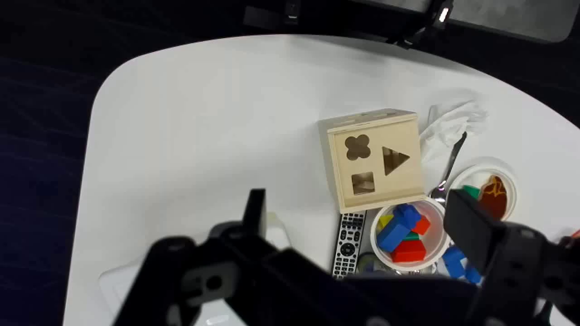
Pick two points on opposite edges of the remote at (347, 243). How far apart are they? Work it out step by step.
True size: about 5.0 cm
Edges: (336, 242), (360, 246)
Apparent size = sqrt((360 - 336)^2 + (246 - 242)^2) = 24 px
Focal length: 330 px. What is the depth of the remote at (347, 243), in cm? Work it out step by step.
Distance from the camera = focal length * true size / apparent size = 330 * 5.0 / 24 = 68.8 cm
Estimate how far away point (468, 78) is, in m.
0.634
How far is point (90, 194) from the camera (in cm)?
66.0
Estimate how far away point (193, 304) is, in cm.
11.1
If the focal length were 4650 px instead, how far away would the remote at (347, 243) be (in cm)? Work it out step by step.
Distance from the camera = focal length * true size / apparent size = 4650 * 5.0 / 24 = 968.8 cm
